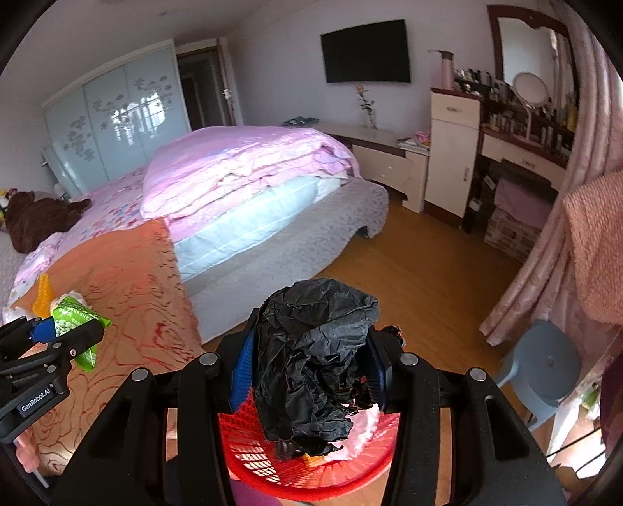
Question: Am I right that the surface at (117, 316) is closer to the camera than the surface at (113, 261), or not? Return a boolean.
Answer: true

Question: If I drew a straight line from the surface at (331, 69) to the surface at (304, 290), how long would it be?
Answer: 233.6 cm

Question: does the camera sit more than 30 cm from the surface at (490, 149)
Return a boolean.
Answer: true

